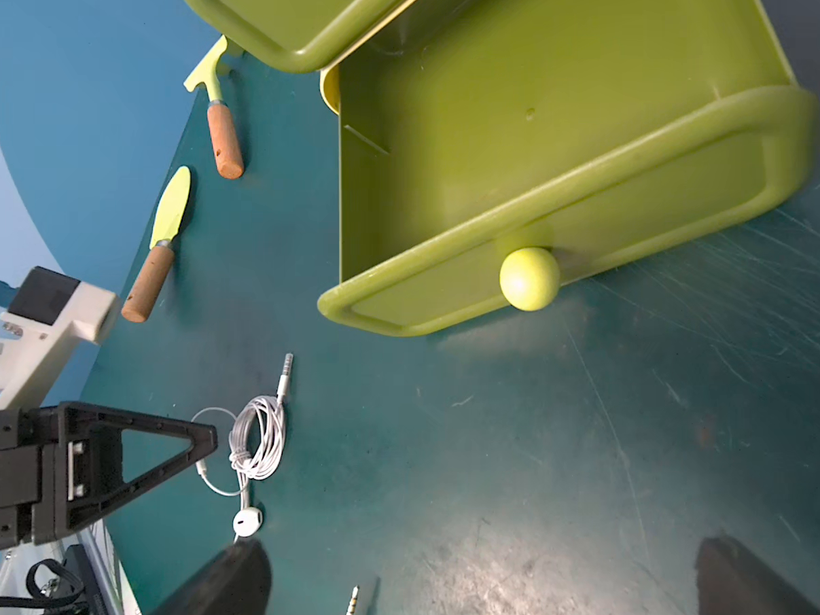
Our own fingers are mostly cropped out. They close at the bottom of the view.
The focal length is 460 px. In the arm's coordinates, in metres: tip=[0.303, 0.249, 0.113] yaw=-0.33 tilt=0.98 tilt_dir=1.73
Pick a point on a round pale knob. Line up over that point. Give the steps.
Round pale knob: pixel (530, 270)
Going straight down, the gripper lands at: (623, 544)
Offset right in the image ≈ -0.010 m
Offset up in the image ≈ 0.090 m
Image right, in the arm's axes = (cos(yaw), sin(yaw)) = (cos(-0.33), sin(-0.33)) = (0.946, -0.324)
Image up, in the arm's axes = (-sin(yaw), cos(yaw)) = (0.324, 0.946)
Move = offset right × image right + offset up × image up = -0.010 × (0.946, -0.324) + 0.090 × (0.324, 0.946) = (0.020, 0.088) m
Target = tip + move = (0.303, 0.249) + (0.020, 0.088) = (0.323, 0.337) m
Distance to move = √(0.020² + 0.088²) = 0.090 m
Lined up before the move (within 0.02 m)? 0.090 ≥ 0.02, so no
